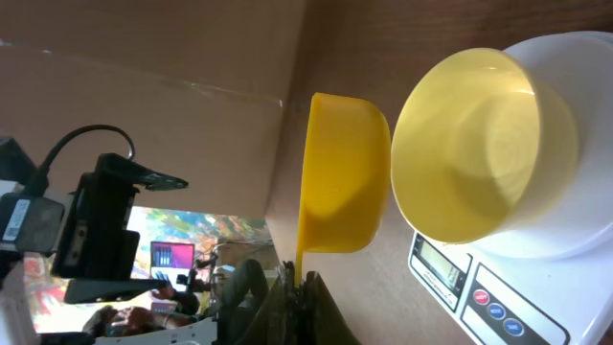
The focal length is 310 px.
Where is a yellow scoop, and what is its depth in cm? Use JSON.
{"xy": [346, 166], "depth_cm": 10.5}
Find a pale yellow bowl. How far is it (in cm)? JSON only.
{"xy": [484, 143], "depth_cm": 21.9}
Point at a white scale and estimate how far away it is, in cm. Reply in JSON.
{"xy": [520, 284], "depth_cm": 20.2}
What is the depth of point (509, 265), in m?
0.21
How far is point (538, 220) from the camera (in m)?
0.18
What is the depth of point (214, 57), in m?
0.88
